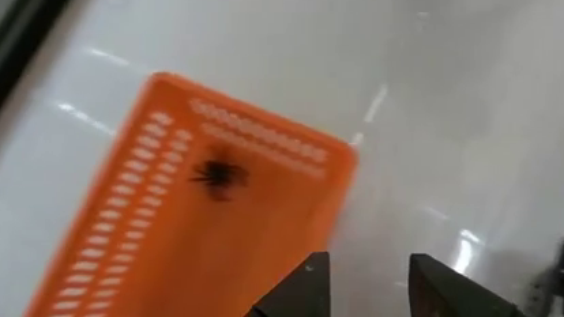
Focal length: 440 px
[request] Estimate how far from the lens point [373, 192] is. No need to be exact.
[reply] approx. 26 cm
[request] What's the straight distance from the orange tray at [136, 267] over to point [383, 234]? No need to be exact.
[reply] approx. 14 cm
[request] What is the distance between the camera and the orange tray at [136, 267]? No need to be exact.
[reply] approx. 26 cm
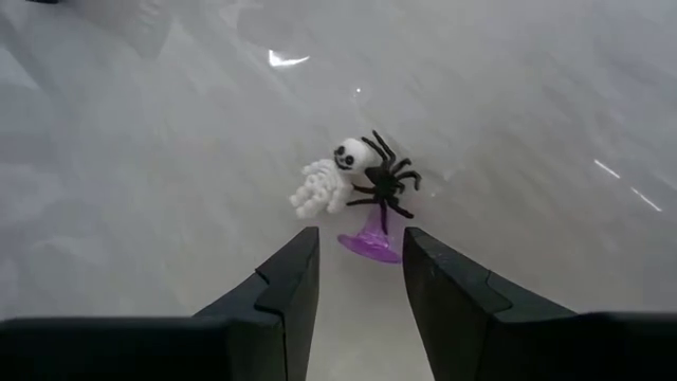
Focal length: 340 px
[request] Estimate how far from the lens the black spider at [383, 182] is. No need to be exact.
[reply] approx. 12 cm
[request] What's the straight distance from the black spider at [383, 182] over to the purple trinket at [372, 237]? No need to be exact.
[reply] approx. 2 cm
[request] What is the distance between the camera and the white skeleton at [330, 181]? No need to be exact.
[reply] approx. 12 cm
